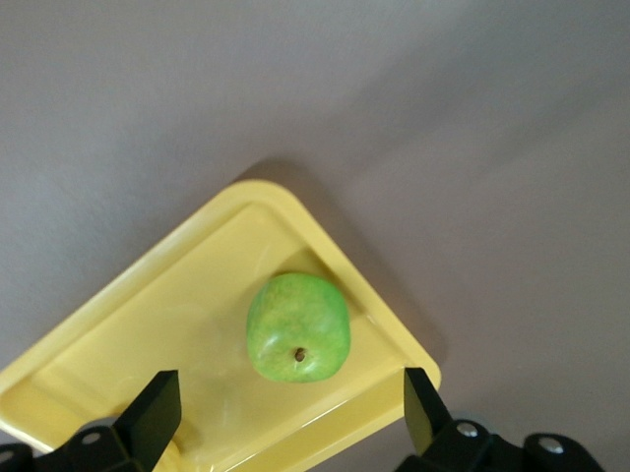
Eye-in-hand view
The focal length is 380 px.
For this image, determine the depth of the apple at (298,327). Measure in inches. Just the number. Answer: 10.6
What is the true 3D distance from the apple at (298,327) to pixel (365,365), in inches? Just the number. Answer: 5.1
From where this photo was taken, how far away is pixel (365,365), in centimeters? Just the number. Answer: 36.7
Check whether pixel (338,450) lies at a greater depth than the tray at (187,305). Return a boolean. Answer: true
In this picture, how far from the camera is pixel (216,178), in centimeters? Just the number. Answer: 27.9
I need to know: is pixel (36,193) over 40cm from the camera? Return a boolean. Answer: false
